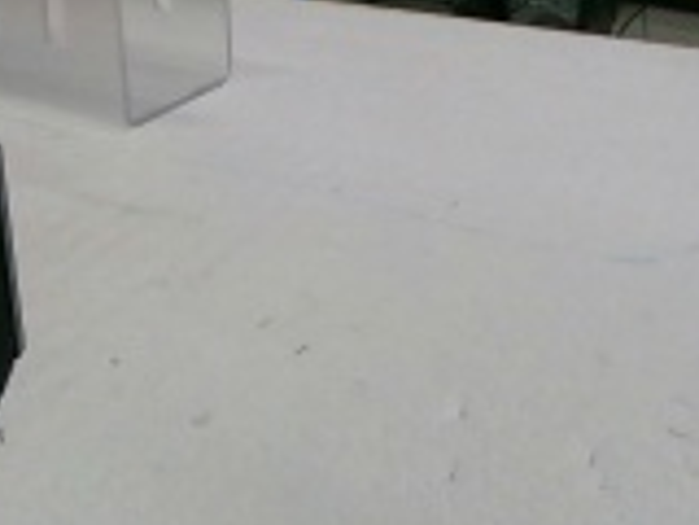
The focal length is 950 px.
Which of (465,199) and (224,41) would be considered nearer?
(465,199)

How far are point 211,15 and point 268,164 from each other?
99 millimetres

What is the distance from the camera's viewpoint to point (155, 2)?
397 mm

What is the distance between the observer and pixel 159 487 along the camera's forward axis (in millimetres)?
192

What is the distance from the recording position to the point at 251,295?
0.253m

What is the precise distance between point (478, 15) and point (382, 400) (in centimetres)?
159.0

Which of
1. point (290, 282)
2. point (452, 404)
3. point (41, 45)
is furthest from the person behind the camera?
point (41, 45)

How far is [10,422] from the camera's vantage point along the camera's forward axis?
20.8cm

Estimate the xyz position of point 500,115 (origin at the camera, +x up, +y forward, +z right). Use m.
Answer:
(0.056, 0.358, 0.056)

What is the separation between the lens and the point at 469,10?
1.683 m

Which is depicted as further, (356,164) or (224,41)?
(224,41)

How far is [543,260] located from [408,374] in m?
0.064

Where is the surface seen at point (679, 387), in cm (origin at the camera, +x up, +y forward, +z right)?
(-2.7, 21.8, 7.3)

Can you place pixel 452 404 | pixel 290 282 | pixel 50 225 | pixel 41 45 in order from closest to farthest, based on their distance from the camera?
1. pixel 452 404
2. pixel 290 282
3. pixel 50 225
4. pixel 41 45

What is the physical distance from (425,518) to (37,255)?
14.4 cm

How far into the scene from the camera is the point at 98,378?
22.3 centimetres

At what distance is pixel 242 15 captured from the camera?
0.492 metres

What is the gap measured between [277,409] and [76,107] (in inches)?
7.98

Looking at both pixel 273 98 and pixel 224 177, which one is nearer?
pixel 224 177

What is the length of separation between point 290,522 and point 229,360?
0.053 meters

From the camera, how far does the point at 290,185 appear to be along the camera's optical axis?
12.24 inches

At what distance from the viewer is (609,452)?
0.200 meters

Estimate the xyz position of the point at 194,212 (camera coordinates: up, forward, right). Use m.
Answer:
(0.016, 0.295, -0.049)
